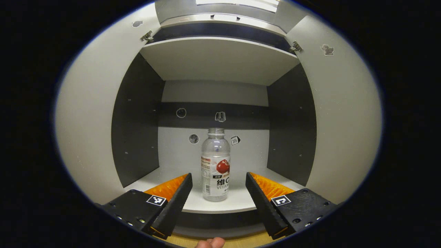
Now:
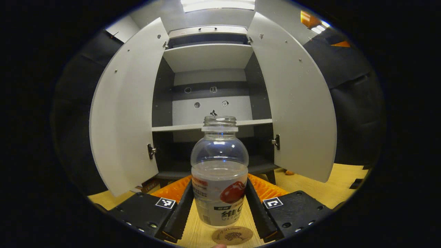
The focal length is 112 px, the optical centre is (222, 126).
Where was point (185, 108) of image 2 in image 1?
[177, 141]
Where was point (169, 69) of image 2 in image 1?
[154, 73]
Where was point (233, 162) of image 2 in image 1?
moved
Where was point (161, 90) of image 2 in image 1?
[135, 119]
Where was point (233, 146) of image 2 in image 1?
moved
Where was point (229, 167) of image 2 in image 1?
moved
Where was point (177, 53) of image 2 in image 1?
[167, 50]
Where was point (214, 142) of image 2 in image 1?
moved
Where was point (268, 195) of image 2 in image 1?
on the gripper
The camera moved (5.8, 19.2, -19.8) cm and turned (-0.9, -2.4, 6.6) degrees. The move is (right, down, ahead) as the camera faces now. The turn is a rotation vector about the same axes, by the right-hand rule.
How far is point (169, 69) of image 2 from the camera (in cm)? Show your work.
Same point in image 1: (154, 73)
Lens distortion: too large to triangulate
Estimated depth: about 50.0 cm
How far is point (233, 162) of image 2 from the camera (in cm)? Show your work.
Same point in image 1: it moved, so can't triangulate
Estimated depth: about 9.5 cm
